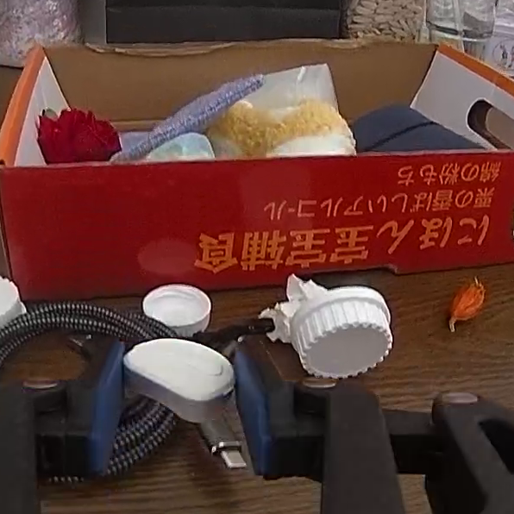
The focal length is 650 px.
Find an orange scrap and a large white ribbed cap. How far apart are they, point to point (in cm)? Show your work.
Orange scrap: pixel (468, 299), depth: about 28.5 cm
Large white ribbed cap: pixel (341, 335), depth: about 23.8 cm
Offset across the image: about 7.6 cm
Depth offset = 28.5 - 23.8 = 4.7 cm
Straight-line distance = sqrt(offset across the image^2 + depth offset^2) = sqrt(7.6^2 + 4.7^2) = 8.9 cm
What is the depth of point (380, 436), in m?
0.083
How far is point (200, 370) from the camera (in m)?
0.141
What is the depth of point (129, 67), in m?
0.484
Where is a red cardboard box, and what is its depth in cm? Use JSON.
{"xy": [299, 224], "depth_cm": 29.6}
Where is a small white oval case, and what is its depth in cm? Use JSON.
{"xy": [182, 371], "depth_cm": 14.1}
